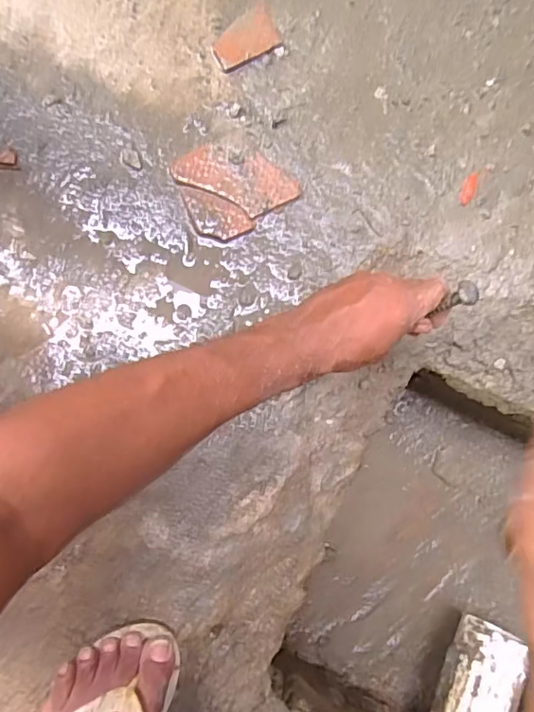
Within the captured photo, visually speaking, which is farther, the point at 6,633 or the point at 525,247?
the point at 525,247

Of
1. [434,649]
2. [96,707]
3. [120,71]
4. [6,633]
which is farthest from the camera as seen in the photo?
[434,649]

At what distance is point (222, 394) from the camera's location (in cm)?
34.9

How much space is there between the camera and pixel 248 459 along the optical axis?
52.8 cm

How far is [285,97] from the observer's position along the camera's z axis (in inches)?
22.28

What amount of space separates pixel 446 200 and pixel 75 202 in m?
0.39

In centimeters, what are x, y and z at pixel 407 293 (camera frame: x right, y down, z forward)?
(11.0, -4.9, 41.4)

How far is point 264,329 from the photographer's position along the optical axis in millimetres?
394

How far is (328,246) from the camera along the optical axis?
0.56 m

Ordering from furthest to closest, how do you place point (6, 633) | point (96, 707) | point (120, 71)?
point (120, 71), point (6, 633), point (96, 707)

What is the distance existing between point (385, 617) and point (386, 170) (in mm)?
603

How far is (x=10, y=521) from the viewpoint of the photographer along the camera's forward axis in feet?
0.82

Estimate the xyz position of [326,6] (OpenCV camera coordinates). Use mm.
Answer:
(65, -385, 580)

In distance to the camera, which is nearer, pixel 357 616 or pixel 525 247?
pixel 525 247

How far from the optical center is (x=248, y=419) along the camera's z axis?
0.53 m

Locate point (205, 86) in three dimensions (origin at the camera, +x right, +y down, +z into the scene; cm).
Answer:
(-6.5, -28.6, 56.0)

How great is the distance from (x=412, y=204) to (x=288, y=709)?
54.3 centimetres

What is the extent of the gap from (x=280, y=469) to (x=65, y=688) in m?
0.27

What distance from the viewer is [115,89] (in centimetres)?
55.1

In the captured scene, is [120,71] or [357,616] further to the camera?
[357,616]

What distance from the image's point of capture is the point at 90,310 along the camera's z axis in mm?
527

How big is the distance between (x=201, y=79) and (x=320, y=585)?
66.8 cm

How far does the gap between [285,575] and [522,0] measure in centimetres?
68.5
